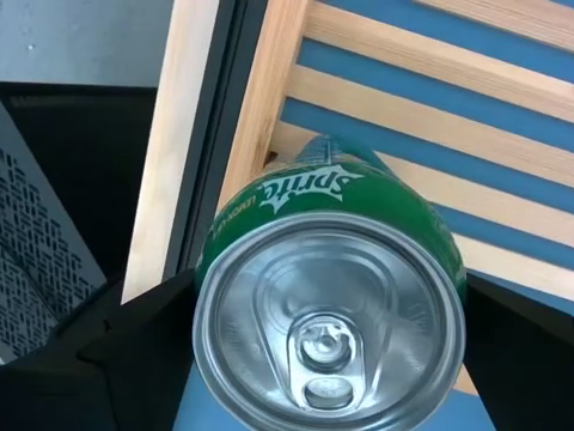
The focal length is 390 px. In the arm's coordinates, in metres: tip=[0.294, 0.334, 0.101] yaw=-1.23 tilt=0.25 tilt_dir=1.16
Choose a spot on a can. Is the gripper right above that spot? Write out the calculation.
Can: at (328, 337)
Where the gripper would land: (324, 286)
Error right in the image ~ 0.004 m
Error up in the image ~ 0.001 m
Image right, in the arm's axes = (cos(yaw), sin(yaw)) = (cos(-1.23), sin(-1.23)) = (0.334, -0.942)
Image up, in the arm's axes = (-sin(yaw), cos(yaw)) = (0.942, 0.334)
Move = error right * image right + error up * image up = 0.004 * (0.334, -0.942) + 0.001 * (0.942, 0.334) = (0.002, -0.003) m
Target = tip + move = (0.294, 0.334) + (0.002, -0.003) = (0.296, 0.331) m
Length of the move = sqrt(0.002**2 + (-0.003)**2) = 0.004 m
Lined up (within 0.02 m)? 0.004 < 0.02, so yes
